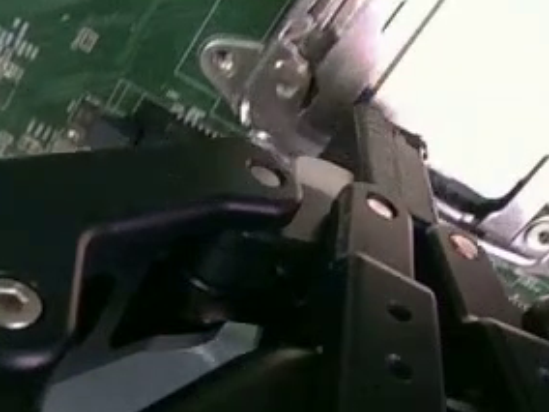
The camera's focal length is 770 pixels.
(1) Give the depth of the point at (x=401, y=411) relative to the camera. In millimeters, please. Just the number.
Solution: 76
(2) What is the depth value of the point at (x=49, y=339), in millimeters? Just the number.
Solution: 71
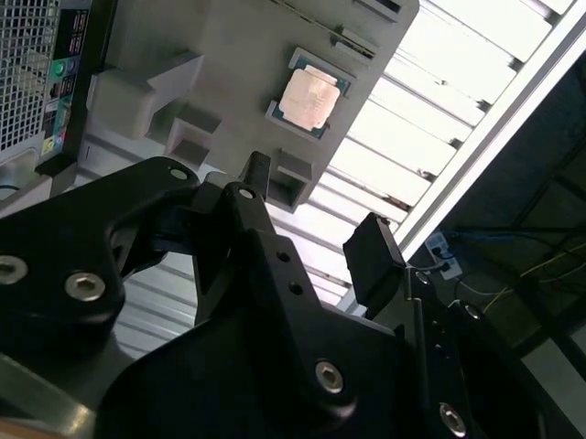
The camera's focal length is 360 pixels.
(3) Give the depth of the point at (x=381, y=422) relative to the camera. In millimeters, please. Just the number.
Solution: 66
(4) What is the depth value of the point at (x=516, y=57), in millimeters? Just the number.
Solution: 305
